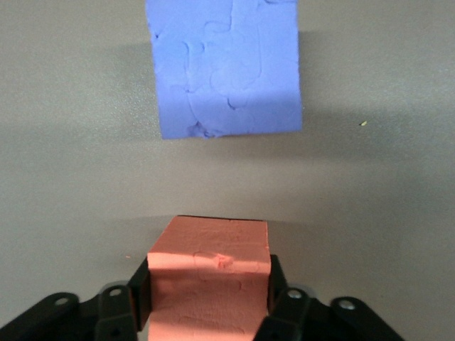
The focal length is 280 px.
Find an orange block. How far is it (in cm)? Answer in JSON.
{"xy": [209, 263], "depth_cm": 13.3}
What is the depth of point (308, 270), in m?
0.190
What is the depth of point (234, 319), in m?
0.137
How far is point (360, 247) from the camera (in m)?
0.185
